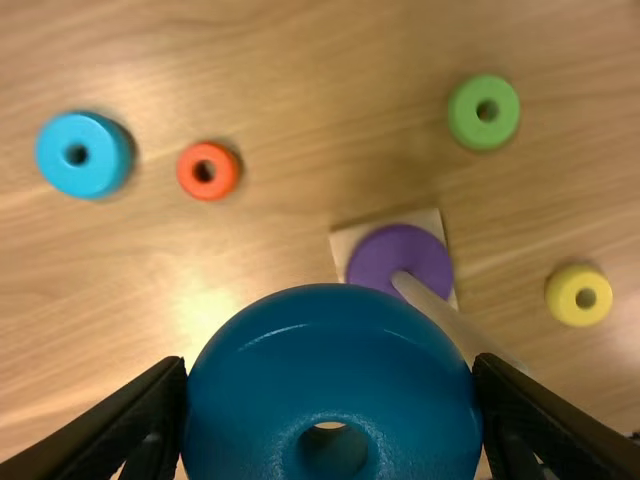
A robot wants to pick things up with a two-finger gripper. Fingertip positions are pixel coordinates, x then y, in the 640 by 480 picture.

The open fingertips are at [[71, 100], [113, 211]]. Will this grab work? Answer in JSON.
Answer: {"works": true}

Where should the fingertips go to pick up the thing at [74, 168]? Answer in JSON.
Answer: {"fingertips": [[86, 210], [94, 100]]}

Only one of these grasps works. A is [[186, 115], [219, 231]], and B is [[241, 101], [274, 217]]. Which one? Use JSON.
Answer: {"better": "A", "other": "misses"}

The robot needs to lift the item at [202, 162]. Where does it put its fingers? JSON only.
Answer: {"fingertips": [[205, 214], [216, 130]]}

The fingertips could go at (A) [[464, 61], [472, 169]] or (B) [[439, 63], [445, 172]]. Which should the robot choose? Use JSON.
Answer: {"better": "A", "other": "slips"}

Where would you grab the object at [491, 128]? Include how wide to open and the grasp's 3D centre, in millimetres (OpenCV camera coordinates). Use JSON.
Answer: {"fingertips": [[460, 69], [493, 160]], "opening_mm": 73, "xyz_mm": [117, -93, 295]}

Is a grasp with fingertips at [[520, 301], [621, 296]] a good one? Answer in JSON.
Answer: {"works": true}

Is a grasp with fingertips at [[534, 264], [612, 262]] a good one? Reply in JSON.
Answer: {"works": false, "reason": "slips"}

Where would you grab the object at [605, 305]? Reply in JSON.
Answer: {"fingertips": [[553, 331], [589, 253]]}

